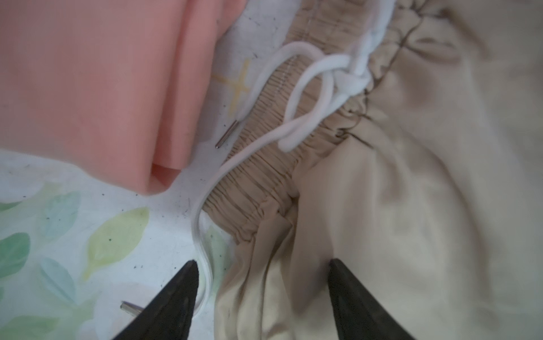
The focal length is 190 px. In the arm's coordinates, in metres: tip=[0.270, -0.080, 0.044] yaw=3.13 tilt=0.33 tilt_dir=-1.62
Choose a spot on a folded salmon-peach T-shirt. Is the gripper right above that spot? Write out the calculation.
Folded salmon-peach T-shirt: pixel (88, 88)
Where the gripper would land: (263, 258)
Offset right in the picture ≈ -0.068 m
Offset up in the picture ≈ 0.080 m
Picture right, in the arm's axes = (cos(yaw), sin(yaw)) = (cos(3.13), sin(3.13)) = (-1.000, 0.012)
Picture up, in the arm's axes = (-sin(yaw), cos(yaw)) = (-0.012, -1.000)
Move = offset right × picture right + offset up × picture up = -0.068 × (-1.000, 0.012) + 0.080 × (-0.012, -1.000) = (0.067, -0.081) m
Target = tip + move = (0.270, -0.080) + (0.067, -0.081) = (0.337, -0.161) m
Length of the move = √(0.067² + (-0.081)²) = 0.105 m
Lined up (within 0.02 m)? 0.105 ≥ 0.02, so no
